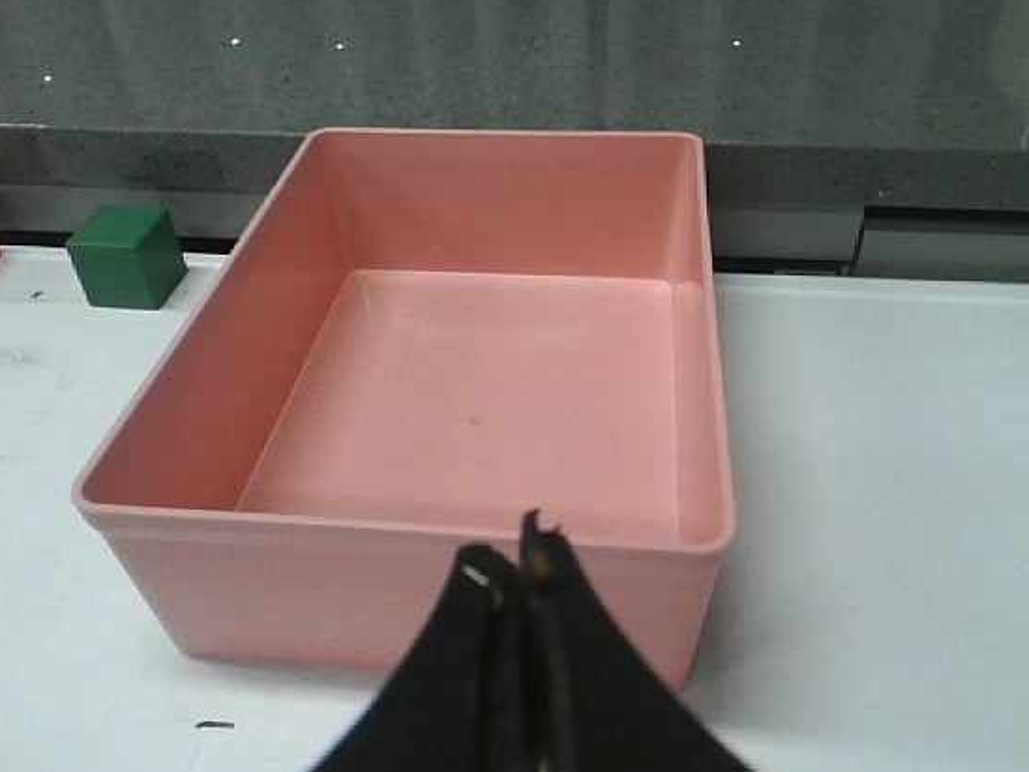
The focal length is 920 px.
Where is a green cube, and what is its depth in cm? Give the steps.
Pixel: (126, 257)
Edges: (126, 207), (126, 306)
Size in the image = 306 − 207 = 99 px
True size ≈ 6.5 cm
Depth = focal length × true size / size in the image = 920 × 6.5 / 99 = 60.4 cm
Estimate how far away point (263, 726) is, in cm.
37.7
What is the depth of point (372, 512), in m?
0.46
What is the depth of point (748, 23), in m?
0.71
